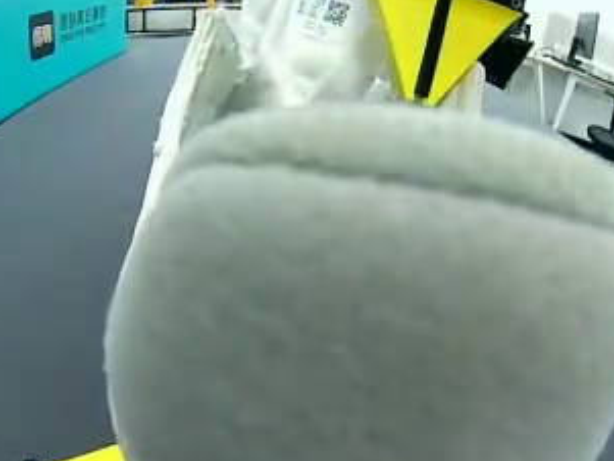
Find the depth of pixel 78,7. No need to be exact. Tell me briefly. It's 473 mm away.
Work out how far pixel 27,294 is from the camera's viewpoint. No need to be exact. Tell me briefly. Maybe 170 mm.
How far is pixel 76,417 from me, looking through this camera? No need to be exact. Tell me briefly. The camera is 124 mm from pixel 76,417.
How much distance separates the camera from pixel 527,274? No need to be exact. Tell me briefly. It's 40 mm away.
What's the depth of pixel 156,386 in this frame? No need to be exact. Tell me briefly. Roughly 46 mm from the viewpoint.
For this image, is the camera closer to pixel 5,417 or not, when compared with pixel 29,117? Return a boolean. true
